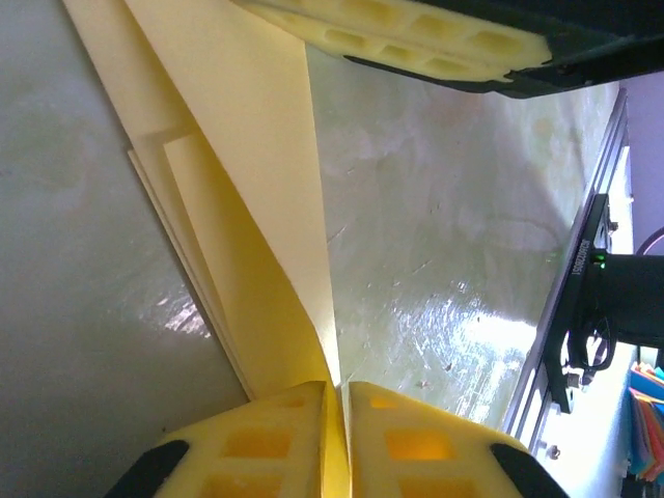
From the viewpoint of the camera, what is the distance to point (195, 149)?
0.07 metres

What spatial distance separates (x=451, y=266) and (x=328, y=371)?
7.5cm

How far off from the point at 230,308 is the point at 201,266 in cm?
1.1

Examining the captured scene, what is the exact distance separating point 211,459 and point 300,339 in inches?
1.56

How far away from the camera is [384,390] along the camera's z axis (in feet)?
0.28

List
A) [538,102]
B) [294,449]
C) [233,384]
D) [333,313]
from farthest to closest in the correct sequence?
[538,102] → [333,313] → [233,384] → [294,449]

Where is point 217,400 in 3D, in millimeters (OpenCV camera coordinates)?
(-23, 30, 81)

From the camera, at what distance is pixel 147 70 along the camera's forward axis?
6.8 cm

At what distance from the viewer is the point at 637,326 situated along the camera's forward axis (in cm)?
28.8

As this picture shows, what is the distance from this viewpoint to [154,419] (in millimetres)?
72

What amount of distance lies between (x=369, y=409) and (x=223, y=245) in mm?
42

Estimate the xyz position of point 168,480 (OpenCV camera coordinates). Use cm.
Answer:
(-2.2, 3.2, 5.5)

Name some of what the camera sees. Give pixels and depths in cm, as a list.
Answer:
- paper [259, 156]: 8.6 cm

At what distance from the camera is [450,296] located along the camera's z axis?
0.518 ft

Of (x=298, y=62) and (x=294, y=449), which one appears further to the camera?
(x=298, y=62)

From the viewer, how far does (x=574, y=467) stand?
348mm

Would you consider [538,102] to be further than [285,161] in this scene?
Yes

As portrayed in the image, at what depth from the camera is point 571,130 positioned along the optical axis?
0.29 metres
